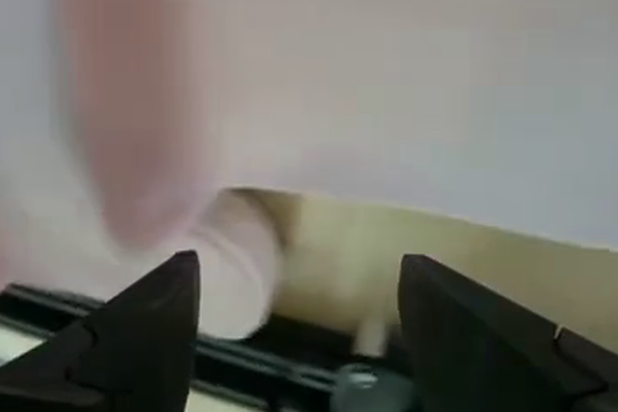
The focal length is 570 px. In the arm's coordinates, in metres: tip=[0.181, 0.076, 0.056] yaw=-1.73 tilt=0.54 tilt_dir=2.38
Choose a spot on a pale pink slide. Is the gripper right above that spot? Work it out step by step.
Pale pink slide: at (387, 55)
Going straight down, the gripper lands at: (368, 85)
Gap right in the picture ~ 0.004 m
Gap up in the picture ~ 0.010 m
Picture right, in the arm's axes = (cos(yaw), sin(yaw)) = (cos(-1.73), sin(-1.73)) = (-0.159, -0.987)
Picture up, in the arm's axes = (-sin(yaw), cos(yaw)) = (0.987, -0.159)
Move = gap right * picture right + gap up * picture up = 0.004 * (-0.159, -0.987) + 0.010 * (0.987, -0.159) = (0.009, -0.006) m
Target = tip + move = (0.181, 0.076) + (0.009, -0.006) = (0.190, 0.070) m
Length of the move = sqrt(0.009**2 + (-0.006)**2) = 0.011 m
Lined up (within 0.02 m)? 0.011 < 0.02, so yes
